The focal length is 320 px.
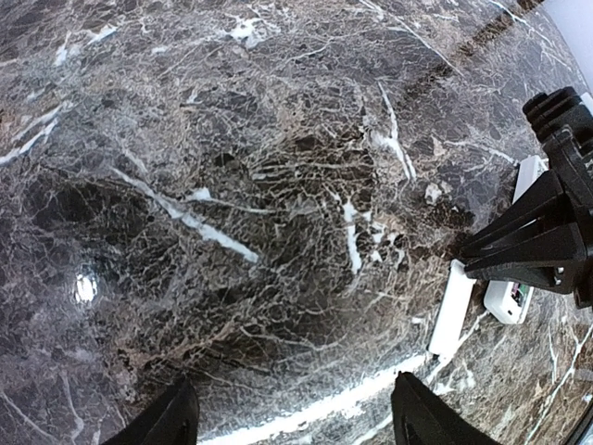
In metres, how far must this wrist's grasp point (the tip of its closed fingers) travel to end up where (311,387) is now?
0.066

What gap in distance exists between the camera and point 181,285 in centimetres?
14.1

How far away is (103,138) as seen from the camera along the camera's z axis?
5.52 inches

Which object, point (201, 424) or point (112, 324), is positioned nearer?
point (201, 424)

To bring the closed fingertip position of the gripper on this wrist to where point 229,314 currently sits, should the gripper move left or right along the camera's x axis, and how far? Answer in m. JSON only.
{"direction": "left", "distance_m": 0.031}

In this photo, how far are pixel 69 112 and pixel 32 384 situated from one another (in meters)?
0.143

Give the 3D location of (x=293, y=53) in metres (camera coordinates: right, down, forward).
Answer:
(0.003, -0.108, 0.182)

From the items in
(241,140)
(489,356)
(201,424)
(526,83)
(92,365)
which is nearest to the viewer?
(201,424)

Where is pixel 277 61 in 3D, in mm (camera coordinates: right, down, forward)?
(-7, -99, 177)

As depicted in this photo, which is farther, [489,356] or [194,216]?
[489,356]

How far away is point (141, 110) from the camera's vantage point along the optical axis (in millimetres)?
148

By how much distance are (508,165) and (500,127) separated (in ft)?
0.123

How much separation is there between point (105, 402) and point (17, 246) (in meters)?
0.088

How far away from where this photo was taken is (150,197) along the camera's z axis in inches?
5.65

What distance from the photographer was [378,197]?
18.1 centimetres

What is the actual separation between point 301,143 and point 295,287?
78 millimetres

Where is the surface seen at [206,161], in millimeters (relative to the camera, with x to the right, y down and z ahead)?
(-42, -31, 155)

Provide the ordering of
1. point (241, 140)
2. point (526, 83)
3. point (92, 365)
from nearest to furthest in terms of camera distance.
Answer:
point (92, 365)
point (241, 140)
point (526, 83)

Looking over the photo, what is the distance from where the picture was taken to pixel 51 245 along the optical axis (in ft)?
0.408

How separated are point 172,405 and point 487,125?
0.291 meters

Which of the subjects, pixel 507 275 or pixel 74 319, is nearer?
pixel 74 319

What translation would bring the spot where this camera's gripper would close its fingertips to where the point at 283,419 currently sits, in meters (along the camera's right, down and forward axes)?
(-0.005, 0.047, 0.050)

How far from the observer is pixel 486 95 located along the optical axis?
0.241 meters

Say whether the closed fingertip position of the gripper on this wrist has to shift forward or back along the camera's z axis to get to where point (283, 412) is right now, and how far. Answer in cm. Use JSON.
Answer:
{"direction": "forward", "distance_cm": 5.1}

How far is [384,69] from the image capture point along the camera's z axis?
203mm

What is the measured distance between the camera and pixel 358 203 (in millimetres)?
176

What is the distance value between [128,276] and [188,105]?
0.093m
